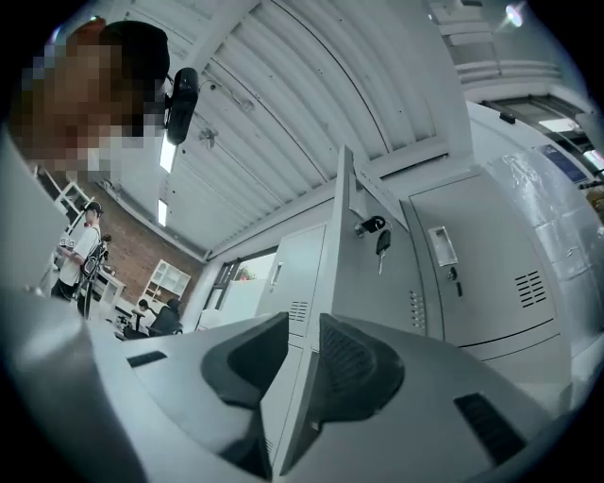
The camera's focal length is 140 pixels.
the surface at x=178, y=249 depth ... 3523 mm
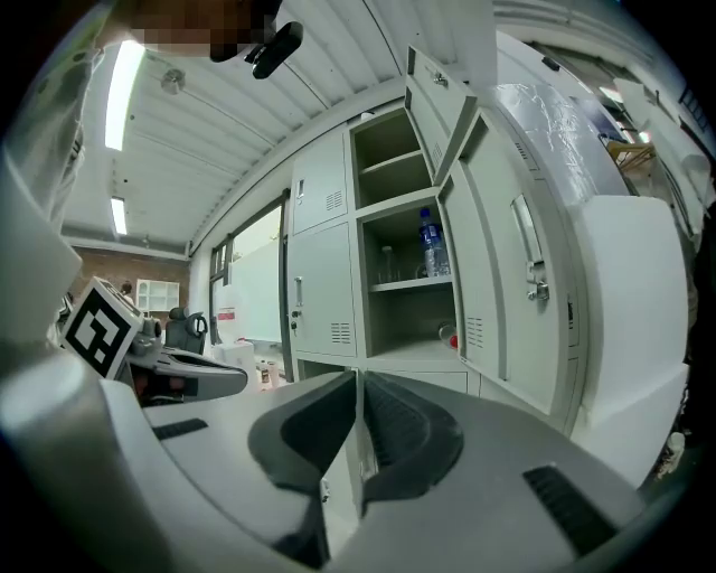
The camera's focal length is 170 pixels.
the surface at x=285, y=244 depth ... 1732 mm
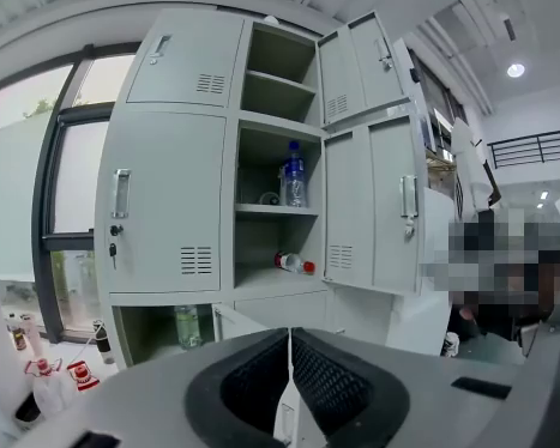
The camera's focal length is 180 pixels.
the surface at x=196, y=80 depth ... 390 mm
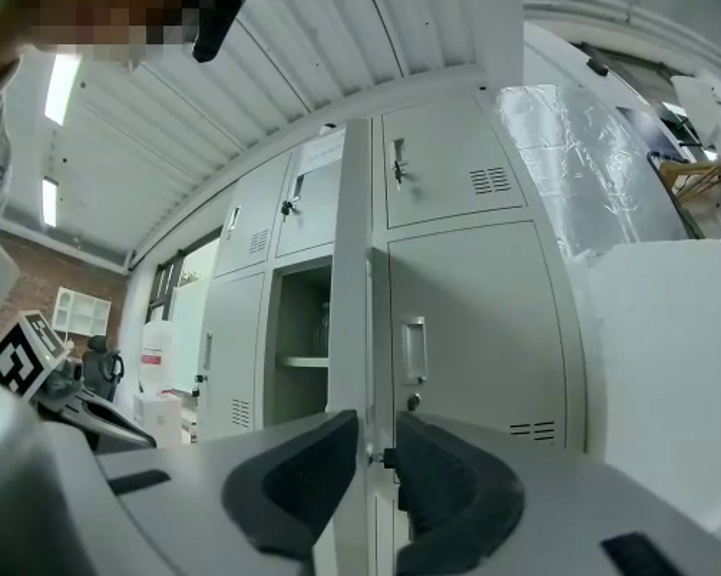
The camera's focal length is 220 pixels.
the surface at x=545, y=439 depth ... 199 mm
